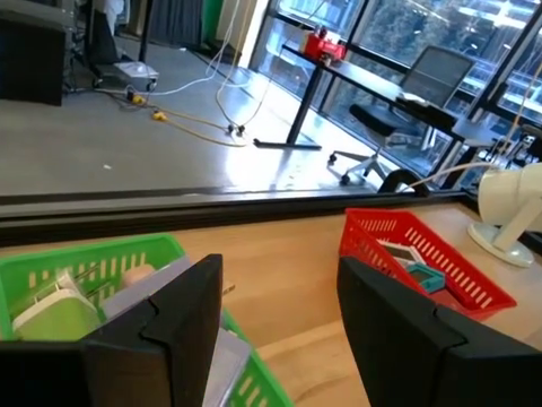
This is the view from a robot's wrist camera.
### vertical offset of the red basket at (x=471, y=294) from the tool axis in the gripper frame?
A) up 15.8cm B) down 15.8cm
B

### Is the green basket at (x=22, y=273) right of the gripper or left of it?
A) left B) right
A

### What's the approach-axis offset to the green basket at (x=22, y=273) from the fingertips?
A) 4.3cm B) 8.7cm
B

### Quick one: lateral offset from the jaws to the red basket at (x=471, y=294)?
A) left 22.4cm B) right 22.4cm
B

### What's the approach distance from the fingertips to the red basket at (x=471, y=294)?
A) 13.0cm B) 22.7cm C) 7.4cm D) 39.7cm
B

